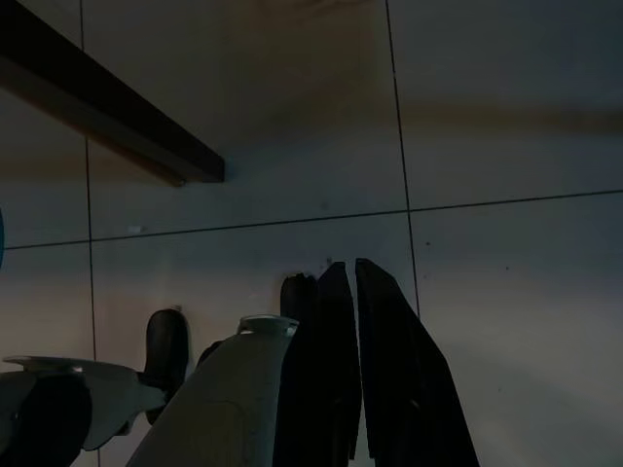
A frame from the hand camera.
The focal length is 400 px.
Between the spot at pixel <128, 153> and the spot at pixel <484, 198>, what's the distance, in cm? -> Around 55.8 cm.
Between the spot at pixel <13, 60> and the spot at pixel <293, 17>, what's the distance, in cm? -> Around 54.1 cm.
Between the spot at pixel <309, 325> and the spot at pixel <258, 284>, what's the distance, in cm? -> Around 60.9 cm.
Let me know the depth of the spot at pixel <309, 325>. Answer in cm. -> Around 7.7 cm.
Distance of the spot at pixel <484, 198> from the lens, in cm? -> Around 65.2 cm.
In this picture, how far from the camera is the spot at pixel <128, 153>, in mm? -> Around 551 mm.
